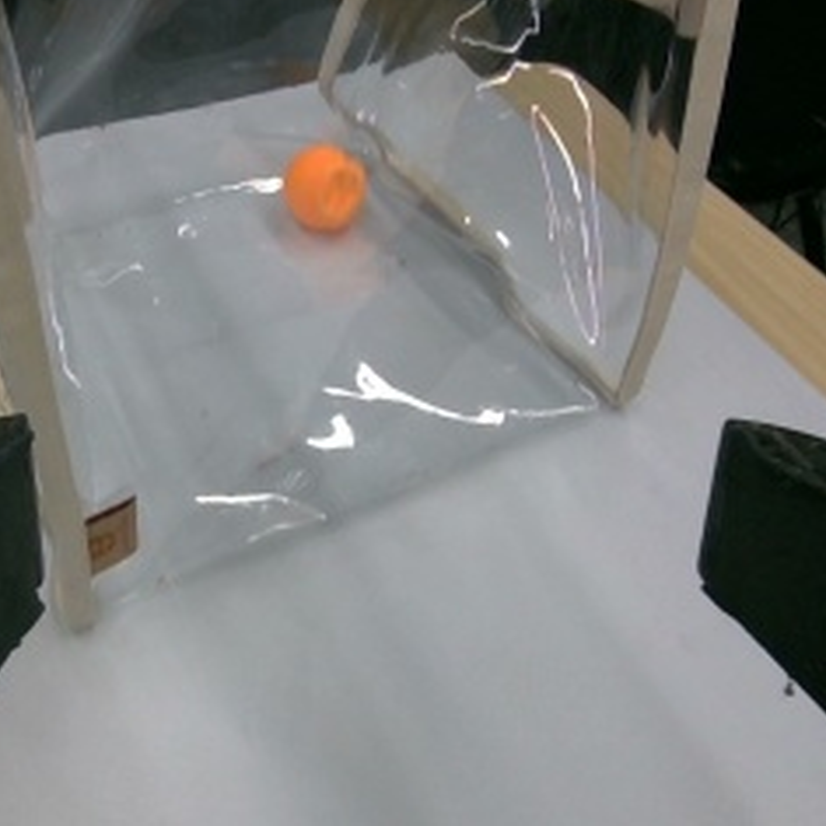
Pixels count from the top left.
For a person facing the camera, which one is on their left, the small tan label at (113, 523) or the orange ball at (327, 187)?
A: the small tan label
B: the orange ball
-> B: the orange ball
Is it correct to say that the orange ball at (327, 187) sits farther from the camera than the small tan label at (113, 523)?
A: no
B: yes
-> B: yes
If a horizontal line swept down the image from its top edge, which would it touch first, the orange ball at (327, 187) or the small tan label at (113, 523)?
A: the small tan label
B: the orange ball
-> B: the orange ball
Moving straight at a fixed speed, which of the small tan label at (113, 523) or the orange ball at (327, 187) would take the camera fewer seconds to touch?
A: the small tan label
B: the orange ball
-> A: the small tan label
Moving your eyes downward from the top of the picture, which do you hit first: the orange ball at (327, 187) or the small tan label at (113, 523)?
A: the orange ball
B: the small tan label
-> A: the orange ball
